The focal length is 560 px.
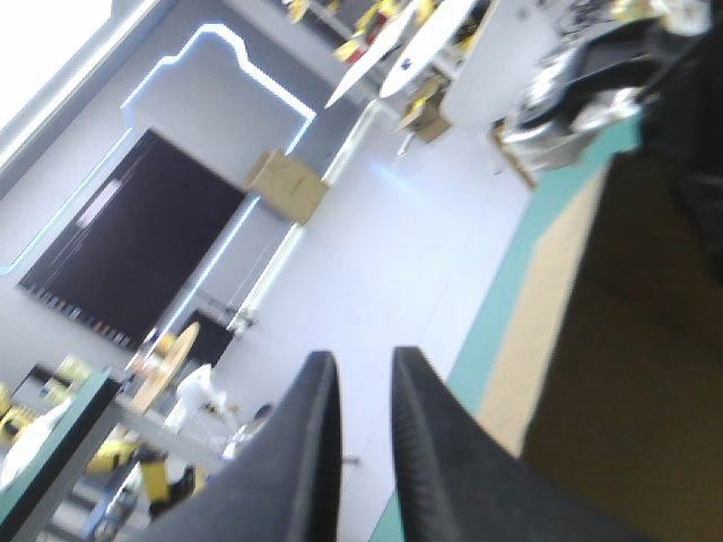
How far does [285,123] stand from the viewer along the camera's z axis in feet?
15.269

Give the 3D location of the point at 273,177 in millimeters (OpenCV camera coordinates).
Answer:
(-674, -531, 4528)

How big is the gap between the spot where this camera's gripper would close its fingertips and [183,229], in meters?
4.361

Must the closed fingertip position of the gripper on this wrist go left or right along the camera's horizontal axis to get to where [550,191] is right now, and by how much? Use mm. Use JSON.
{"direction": "right", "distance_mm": 269}

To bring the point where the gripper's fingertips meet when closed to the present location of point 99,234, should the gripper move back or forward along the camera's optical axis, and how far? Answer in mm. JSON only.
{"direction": "forward", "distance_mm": 3941}

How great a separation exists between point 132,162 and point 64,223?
641mm

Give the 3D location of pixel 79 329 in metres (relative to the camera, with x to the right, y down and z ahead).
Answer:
(-1.959, 0.609, 3.984)

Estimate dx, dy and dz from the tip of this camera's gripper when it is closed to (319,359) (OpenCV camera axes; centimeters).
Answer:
(-0.9, -0.8, -0.9)

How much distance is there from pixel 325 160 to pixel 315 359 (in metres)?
4.706

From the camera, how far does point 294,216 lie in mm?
4572

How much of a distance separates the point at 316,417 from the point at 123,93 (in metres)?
4.675

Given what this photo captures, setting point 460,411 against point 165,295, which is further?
point 165,295

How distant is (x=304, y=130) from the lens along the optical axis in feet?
15.397

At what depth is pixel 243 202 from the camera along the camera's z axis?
4477 mm

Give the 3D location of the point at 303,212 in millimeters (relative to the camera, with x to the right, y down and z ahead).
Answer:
(-443, -251, 4599)

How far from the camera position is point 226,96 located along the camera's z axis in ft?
14.750

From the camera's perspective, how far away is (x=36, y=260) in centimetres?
390.9

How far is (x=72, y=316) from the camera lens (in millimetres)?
3962

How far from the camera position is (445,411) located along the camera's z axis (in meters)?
0.089

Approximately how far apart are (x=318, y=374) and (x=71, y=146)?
14.979 ft

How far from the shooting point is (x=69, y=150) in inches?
161.34

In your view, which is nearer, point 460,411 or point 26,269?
point 460,411

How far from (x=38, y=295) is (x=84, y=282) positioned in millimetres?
291

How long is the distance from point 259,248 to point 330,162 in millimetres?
967
